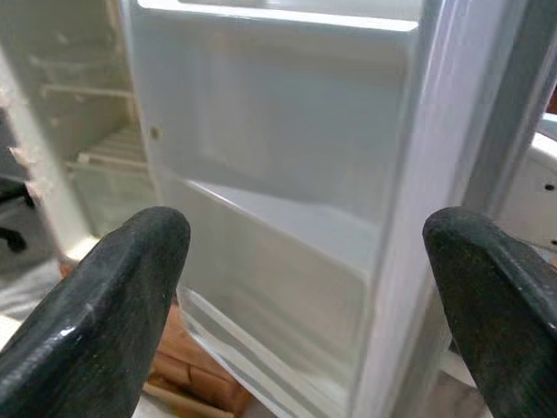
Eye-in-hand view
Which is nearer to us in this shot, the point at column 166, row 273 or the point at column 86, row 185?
The point at column 166, row 273 is nearer the lens.
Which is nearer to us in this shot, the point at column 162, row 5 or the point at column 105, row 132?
The point at column 162, row 5 is nearer the lens.
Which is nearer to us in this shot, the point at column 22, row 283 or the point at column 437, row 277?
The point at column 437, row 277 is nearer the lens.
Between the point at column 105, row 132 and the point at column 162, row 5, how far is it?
They're about 65.6 cm apart.
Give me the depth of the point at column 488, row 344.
The camera is 7.4 cm from the point at column 488, row 344.
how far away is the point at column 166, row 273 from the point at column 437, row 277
That's roughly 6.8 cm.
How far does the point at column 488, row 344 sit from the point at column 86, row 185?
Approximately 93.8 cm.
